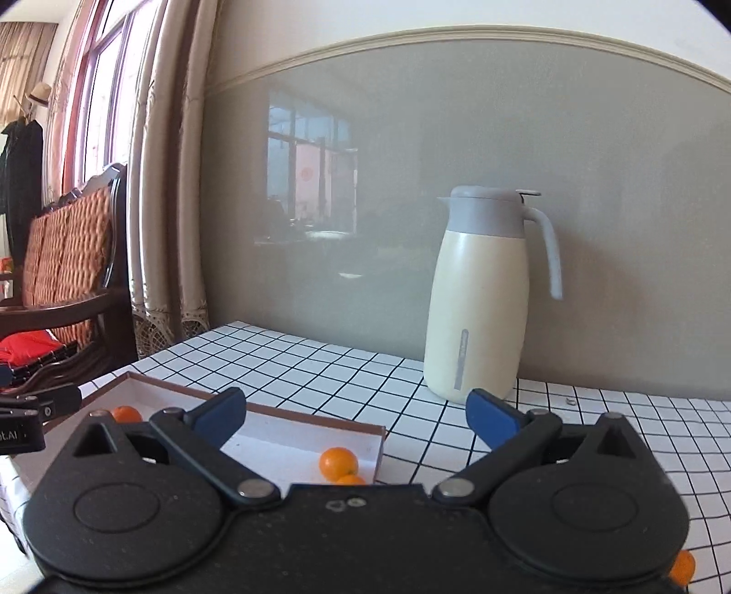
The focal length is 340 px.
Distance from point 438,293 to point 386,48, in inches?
17.4 in.
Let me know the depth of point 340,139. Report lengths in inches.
21.4 in.
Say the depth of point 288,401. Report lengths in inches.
16.6 in.
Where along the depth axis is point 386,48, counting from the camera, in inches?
18.3 in.
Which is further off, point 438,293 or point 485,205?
Point 438,293.
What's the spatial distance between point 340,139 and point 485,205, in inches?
12.3 in.
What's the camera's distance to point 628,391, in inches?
16.4 in.
